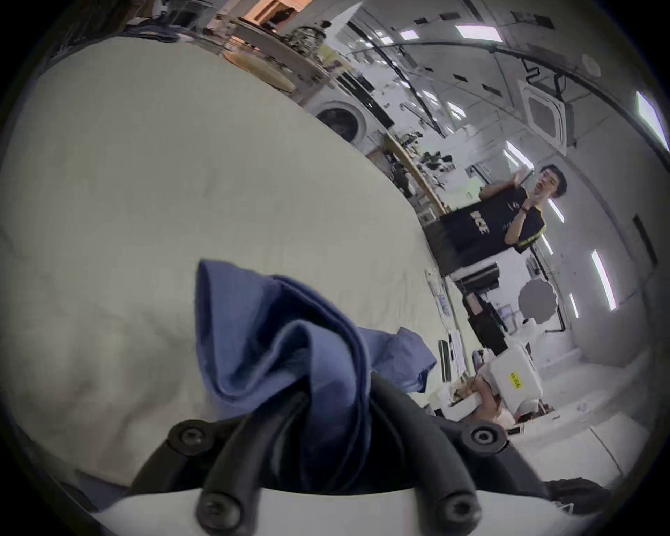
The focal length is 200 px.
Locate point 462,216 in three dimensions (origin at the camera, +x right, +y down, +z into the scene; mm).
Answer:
(741, -305, 985)

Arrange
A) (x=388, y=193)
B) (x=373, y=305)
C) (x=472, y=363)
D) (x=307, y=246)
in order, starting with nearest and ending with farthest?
(x=307, y=246)
(x=373, y=305)
(x=388, y=193)
(x=472, y=363)

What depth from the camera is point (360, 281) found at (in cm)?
43.1

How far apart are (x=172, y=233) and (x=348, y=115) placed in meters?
1.485

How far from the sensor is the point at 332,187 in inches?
20.44

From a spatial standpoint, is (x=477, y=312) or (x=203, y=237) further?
(x=477, y=312)

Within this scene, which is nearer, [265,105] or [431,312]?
[265,105]

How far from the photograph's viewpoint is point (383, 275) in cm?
52.3

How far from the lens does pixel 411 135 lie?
5.331m

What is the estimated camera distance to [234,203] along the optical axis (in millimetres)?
266

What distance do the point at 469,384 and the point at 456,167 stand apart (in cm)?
737.8

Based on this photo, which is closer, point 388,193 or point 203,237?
point 203,237

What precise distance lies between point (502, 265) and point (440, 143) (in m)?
4.840

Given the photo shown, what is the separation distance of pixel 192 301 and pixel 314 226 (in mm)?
267

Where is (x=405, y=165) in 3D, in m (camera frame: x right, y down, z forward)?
(0.624, -0.918, 1.553)

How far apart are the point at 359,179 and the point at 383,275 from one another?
42.5cm

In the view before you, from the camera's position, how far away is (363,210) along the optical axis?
2.002ft

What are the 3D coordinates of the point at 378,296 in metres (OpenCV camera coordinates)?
(0.103, 0.067, 0.460)

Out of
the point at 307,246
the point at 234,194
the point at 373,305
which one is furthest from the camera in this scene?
the point at 373,305

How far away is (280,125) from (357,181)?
1.131ft

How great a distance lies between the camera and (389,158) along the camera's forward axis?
5817 mm

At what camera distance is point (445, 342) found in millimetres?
677

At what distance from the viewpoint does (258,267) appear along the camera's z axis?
0.259m
